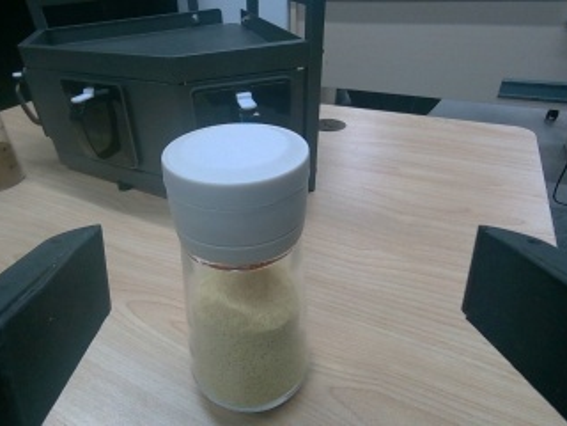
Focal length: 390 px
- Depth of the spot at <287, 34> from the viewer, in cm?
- 41.5 cm
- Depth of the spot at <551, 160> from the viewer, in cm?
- 174.1 cm
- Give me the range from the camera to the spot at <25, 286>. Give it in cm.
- 6.1 cm
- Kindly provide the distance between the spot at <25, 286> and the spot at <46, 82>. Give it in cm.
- 48.0 cm
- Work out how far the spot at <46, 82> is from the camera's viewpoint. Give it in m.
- 0.440 m
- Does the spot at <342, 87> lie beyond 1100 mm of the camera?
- yes
